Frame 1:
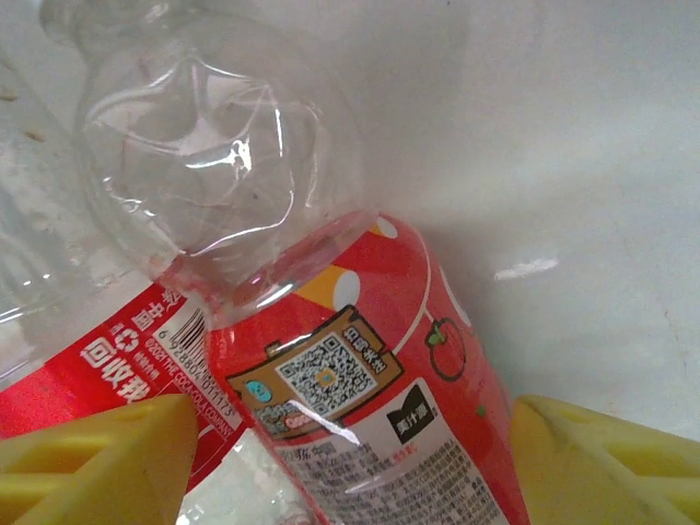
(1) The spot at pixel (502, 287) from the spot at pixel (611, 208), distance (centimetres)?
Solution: About 3.7 centimeters.
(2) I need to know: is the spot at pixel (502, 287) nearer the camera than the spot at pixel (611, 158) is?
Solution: No.
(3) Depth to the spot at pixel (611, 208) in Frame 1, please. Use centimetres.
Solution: About 11.8 centimeters.
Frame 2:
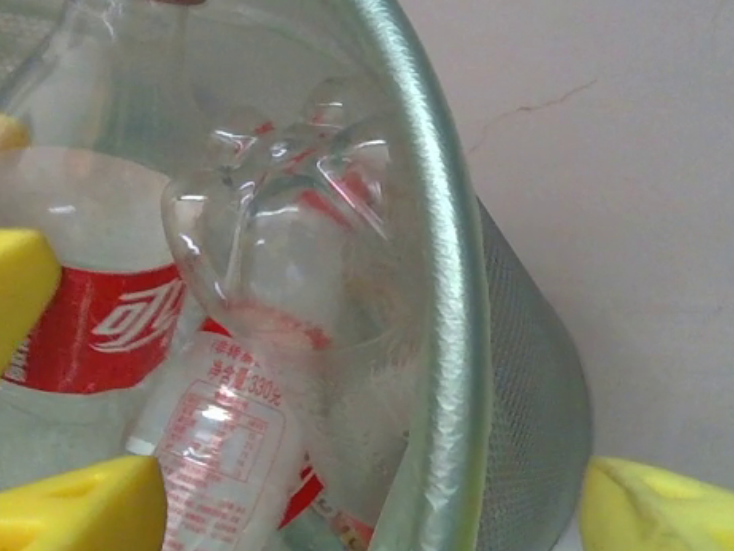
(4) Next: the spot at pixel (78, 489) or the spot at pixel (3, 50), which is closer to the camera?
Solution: The spot at pixel (78, 489).
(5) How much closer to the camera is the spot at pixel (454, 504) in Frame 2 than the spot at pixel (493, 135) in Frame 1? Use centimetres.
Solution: 3.4 centimeters.
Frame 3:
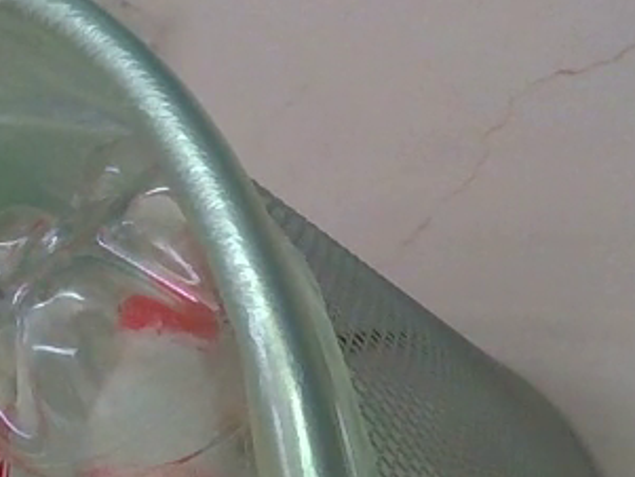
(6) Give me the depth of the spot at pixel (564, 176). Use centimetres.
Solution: About 37.4 centimeters.
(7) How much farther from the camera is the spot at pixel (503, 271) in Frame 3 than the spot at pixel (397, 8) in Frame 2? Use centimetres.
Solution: 27.0 centimeters.
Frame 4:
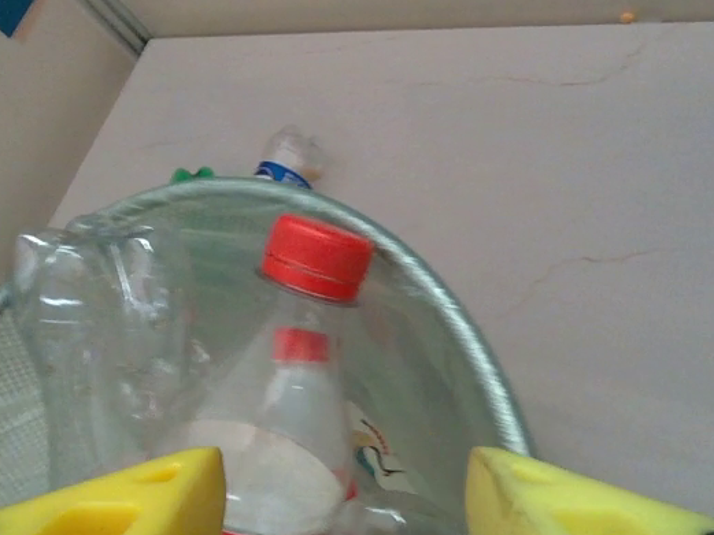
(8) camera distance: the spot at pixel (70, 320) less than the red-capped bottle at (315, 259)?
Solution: No.
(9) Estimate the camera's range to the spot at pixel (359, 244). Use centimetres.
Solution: About 14.8 centimeters.
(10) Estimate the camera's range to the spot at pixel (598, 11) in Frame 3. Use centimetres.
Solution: About 39.0 centimeters.
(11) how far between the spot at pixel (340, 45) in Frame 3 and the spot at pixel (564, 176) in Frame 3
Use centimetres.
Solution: About 15.4 centimeters.
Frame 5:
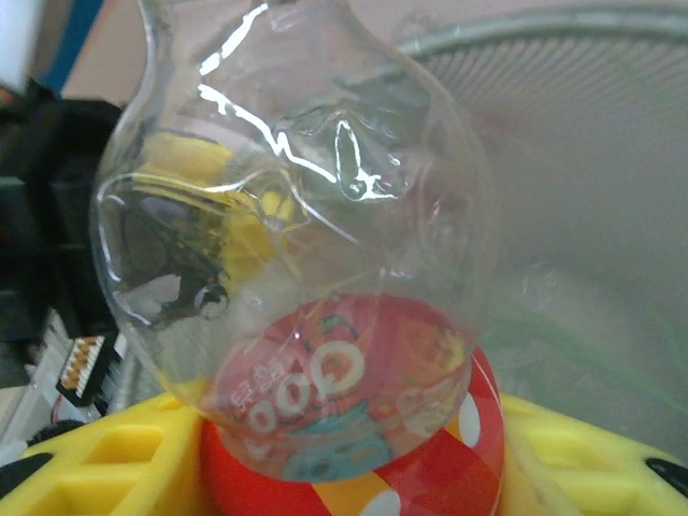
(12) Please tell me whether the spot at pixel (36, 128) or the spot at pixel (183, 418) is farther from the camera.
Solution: The spot at pixel (36, 128).
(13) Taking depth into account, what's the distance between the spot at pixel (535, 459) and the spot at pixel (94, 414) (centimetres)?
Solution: About 67.4 centimeters.
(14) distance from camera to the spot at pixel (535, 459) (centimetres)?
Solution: About 6.2 centimeters.
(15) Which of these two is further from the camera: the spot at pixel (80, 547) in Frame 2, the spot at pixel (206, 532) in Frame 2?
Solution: The spot at pixel (206, 532) in Frame 2.
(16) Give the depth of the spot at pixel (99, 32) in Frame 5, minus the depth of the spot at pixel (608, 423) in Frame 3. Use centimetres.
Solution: 22.9 centimeters.
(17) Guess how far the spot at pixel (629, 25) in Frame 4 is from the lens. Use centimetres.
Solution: About 48.5 centimeters.
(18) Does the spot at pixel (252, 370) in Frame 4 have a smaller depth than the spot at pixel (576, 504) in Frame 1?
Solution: No.
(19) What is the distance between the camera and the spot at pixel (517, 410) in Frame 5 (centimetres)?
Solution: About 7.9 centimeters.
